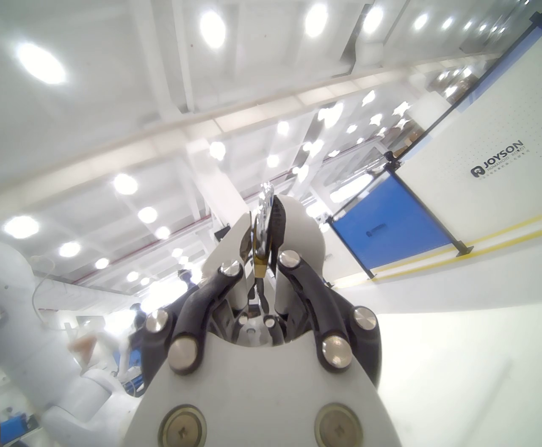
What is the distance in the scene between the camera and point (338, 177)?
6286mm

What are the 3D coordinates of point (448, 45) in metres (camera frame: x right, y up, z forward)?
(4.649, 4.277, 4.523)

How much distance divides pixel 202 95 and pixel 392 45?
13.233ft

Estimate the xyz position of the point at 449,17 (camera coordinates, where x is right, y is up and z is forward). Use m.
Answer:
(4.078, 4.326, 3.807)

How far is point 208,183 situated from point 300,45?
267.8cm

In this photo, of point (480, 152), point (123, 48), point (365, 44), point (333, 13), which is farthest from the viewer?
point (365, 44)

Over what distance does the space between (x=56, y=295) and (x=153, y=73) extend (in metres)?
4.980

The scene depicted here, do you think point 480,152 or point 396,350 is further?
point 480,152

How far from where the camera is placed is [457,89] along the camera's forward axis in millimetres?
4764

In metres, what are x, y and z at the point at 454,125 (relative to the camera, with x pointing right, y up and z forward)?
(1.550, 0.733, 1.535)

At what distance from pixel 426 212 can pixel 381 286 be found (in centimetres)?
119.0

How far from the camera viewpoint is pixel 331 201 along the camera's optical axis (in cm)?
588.6

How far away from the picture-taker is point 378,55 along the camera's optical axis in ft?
12.990

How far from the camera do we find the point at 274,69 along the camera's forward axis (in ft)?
10.804

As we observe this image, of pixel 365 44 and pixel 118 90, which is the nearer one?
pixel 118 90

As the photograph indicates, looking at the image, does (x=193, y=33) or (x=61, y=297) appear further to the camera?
(x=61, y=297)

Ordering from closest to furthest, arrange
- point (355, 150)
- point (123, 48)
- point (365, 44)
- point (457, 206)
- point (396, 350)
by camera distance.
point (396, 350), point (457, 206), point (123, 48), point (365, 44), point (355, 150)

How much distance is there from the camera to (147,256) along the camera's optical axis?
17.362ft

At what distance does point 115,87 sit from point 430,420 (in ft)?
11.518

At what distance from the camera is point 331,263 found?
154.49 inches

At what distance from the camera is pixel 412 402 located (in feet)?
0.911

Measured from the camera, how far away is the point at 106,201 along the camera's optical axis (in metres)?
3.398

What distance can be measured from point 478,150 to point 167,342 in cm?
230.2
